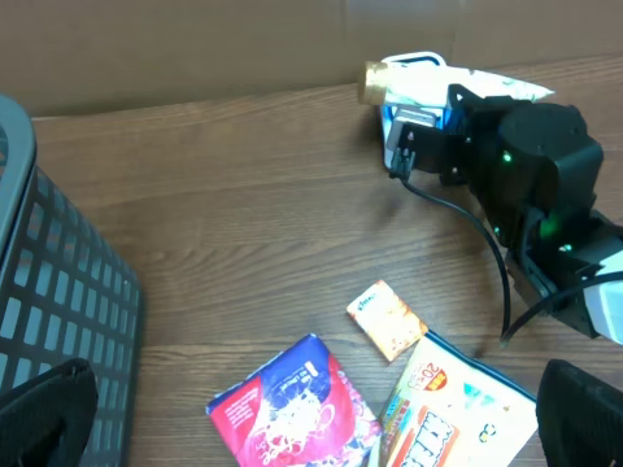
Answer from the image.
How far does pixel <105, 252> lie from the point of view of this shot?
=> 16.5 in
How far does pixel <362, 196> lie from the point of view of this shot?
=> 21.8 in
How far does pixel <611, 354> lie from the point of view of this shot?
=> 17.2 in
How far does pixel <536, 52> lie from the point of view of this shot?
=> 23.4 in
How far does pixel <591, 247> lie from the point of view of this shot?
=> 12.3 in
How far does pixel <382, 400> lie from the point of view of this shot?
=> 17.6 in
